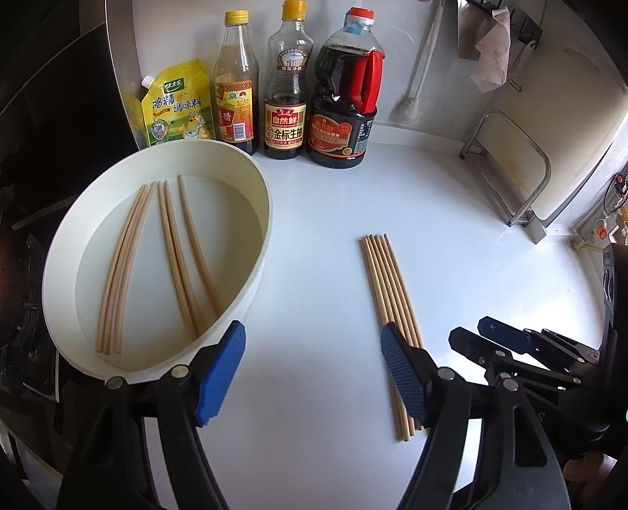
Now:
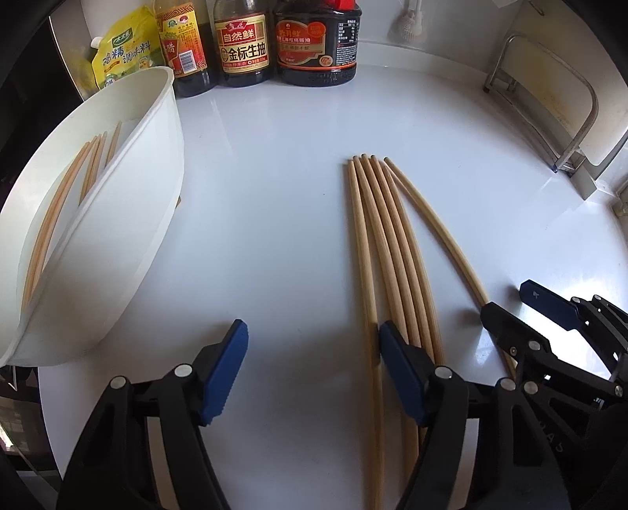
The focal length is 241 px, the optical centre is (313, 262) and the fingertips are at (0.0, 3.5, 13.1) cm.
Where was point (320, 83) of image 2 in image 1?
[340, 166]
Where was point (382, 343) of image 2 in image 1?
[384, 344]
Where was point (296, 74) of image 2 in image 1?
[323, 157]
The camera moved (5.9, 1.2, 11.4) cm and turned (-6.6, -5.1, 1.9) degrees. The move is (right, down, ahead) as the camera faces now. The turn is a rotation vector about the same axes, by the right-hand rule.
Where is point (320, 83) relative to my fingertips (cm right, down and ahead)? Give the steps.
Match in image 1: (340, 166)
Lens distortion: too large to triangulate
Estimated depth ~ 22.3 cm
Right of the camera ~ 0.8 cm
Down from the camera ~ -20.8 cm
From the fingertips = (right, down, depth) - fingertips = (0.8, -20.8, 22.3) - (0.0, 3.5, 13.1) = (0.8, -24.3, 9.2) cm
Would closing now pinch that exact spot? no
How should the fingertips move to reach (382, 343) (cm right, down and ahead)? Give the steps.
Match in image 1: (384, 344)
Lens distortion: too large to triangulate
Estimated depth ~ 11.1 cm
Right of the camera ~ 3.4 cm
Down from the camera ~ 4.0 cm
From the fingertips = (right, down, depth) - fingertips = (3.4, 4.0, 11.1) - (0.0, 3.5, 13.1) = (3.4, 0.5, -2.0) cm
Would closing now pinch that exact spot? maybe
